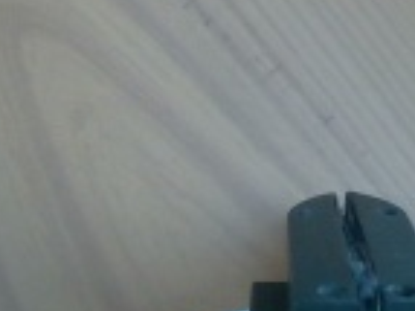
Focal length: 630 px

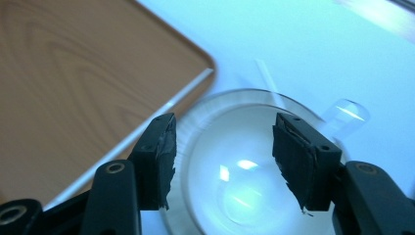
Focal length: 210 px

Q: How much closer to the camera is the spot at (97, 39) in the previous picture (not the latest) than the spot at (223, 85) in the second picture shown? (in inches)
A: 5.5 inches
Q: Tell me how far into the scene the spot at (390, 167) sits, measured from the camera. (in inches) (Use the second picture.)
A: 9.3 inches
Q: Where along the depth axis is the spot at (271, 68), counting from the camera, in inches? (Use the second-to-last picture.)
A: 4.9 inches
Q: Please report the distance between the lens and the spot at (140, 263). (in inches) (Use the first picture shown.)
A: 4.6 inches
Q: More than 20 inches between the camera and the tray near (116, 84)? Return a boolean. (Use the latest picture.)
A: False
